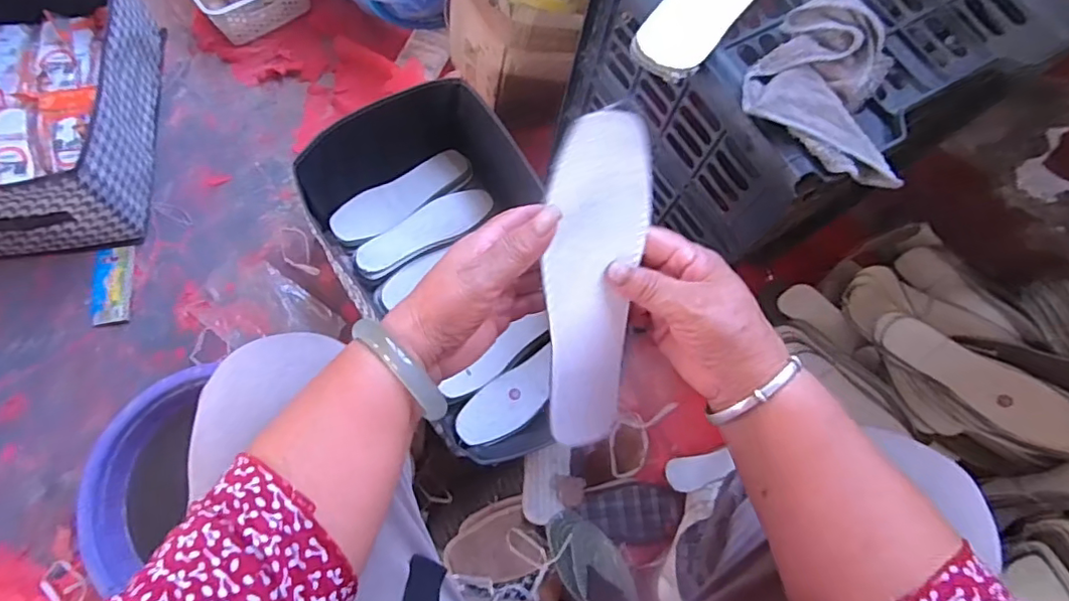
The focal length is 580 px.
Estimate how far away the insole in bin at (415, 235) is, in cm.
88.2
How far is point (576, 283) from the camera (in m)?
0.361
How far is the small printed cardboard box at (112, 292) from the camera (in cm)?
87.3
